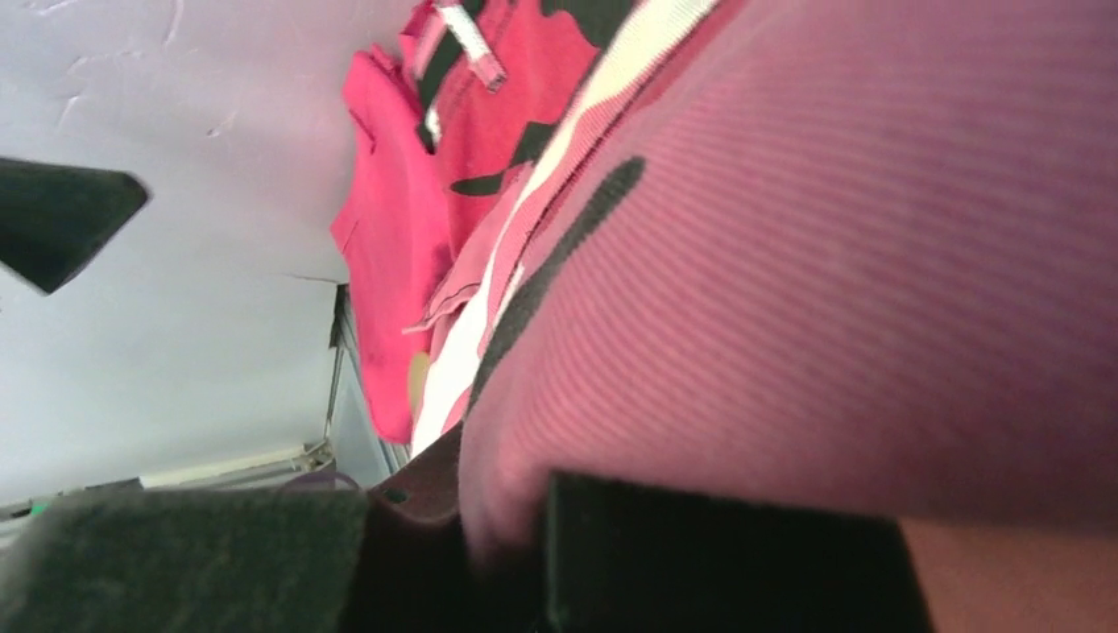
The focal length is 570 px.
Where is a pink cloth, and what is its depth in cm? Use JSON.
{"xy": [389, 231], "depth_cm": 41.4}
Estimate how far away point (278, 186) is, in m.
0.50
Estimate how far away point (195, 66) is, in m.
0.40
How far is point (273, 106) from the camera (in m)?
0.45
